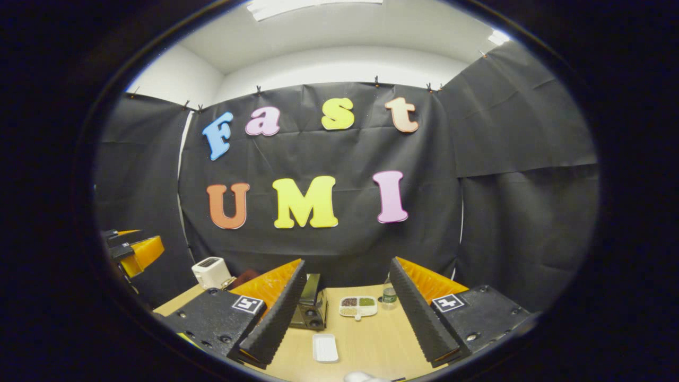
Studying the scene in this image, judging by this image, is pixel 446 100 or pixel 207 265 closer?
pixel 207 265

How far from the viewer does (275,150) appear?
0.901 metres

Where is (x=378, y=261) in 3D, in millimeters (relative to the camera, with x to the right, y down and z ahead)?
(205, 423, 873)

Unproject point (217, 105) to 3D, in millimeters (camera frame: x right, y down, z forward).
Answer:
(-936, -760, 846)

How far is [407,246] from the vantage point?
87.6 cm

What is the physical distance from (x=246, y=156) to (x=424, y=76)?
4.943 feet

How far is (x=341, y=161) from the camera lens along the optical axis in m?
0.918

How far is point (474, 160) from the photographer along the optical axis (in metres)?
0.707

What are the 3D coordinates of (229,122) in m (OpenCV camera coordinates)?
(-0.759, -0.554, 0.862)

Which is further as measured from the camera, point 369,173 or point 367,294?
point 369,173

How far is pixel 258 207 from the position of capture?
2.848 ft

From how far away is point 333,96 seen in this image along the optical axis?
93.1 cm

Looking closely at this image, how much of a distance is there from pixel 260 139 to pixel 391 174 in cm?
80.0

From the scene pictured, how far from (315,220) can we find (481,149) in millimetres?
1007

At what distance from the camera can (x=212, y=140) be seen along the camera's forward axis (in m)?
0.837

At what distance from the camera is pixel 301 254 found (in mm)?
872

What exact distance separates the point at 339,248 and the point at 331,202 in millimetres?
284

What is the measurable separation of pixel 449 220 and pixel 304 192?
2.865ft

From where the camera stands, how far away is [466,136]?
2.423 ft

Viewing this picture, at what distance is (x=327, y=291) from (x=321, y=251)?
0.830ft
